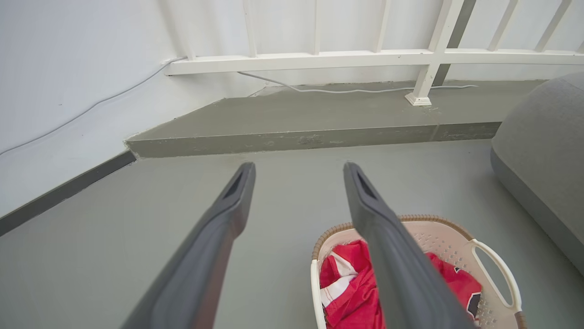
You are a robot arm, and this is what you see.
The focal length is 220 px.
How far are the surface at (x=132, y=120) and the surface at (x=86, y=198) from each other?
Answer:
~26.4 cm
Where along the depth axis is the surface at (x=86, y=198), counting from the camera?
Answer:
~61.9 cm
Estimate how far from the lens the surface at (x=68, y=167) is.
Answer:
~59.9 cm
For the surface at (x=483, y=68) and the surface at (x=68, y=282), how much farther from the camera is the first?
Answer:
~46.3 cm
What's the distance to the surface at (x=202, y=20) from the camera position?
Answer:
~68.4 cm
